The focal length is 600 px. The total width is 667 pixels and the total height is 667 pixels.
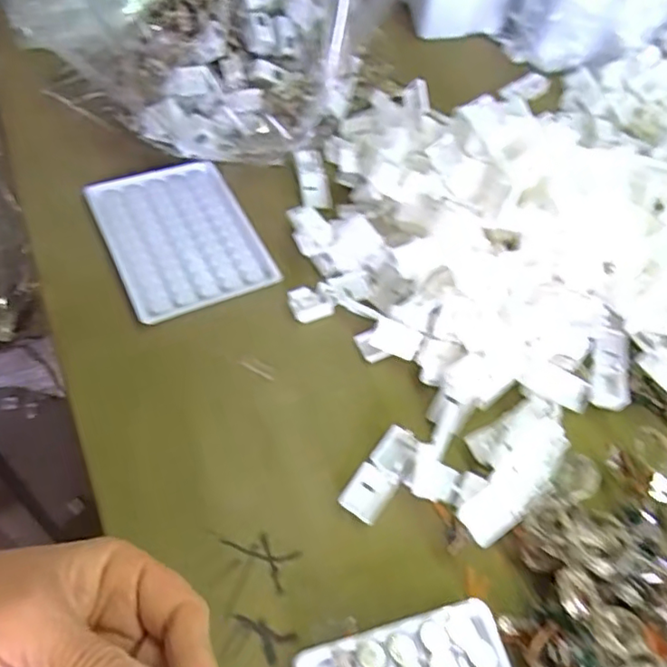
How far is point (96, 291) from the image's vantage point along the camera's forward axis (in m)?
0.39

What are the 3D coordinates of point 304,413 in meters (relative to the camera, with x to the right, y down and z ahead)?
(-0.017, 0.047, 0.352)

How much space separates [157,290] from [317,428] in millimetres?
137

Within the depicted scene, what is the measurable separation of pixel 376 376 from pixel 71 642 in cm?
21.9

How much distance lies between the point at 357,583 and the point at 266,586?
0.05 metres

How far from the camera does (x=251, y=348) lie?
1.226ft

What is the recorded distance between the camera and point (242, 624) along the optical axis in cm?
28.6

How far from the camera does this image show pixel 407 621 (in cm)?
27.9

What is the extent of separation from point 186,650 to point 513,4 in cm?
62.5

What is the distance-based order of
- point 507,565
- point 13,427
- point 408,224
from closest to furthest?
point 507,565 → point 408,224 → point 13,427

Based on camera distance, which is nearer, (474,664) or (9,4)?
(474,664)

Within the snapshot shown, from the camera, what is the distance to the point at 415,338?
0.37 metres

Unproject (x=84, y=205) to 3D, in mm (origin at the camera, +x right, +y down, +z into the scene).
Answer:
(-175, -90, 424)

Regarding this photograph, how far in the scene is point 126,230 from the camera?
0.41 metres

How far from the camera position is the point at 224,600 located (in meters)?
0.29

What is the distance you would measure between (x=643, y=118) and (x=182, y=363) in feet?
1.51

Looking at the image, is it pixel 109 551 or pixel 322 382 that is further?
pixel 322 382

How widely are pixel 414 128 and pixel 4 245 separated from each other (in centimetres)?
31.0

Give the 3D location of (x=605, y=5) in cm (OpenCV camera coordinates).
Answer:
(24.9, -30.0, 54.4)

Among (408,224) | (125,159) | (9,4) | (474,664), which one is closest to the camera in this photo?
(474,664)

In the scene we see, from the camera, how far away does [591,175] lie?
37.8cm

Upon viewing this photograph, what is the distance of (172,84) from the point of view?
0.41 metres

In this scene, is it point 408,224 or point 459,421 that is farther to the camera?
point 408,224
